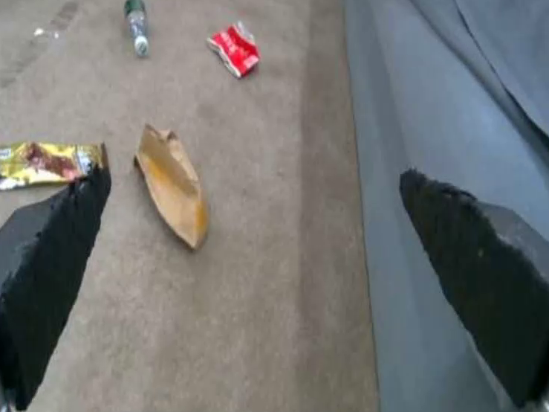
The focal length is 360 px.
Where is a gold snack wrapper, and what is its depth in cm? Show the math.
Location: (39, 161)
Endpoints: (39, 142), (43, 184)
Apparent span = sqrt((43 - 39)**2 + (184 - 142)**2) = 42 px
True span ~ 6.5 cm
Distance from the camera = focal length * true span / apparent span = 360 * 6.5 / 42 = 55.7 cm
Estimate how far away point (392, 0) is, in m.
0.635
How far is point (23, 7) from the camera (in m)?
0.954
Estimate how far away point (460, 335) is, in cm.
29.9
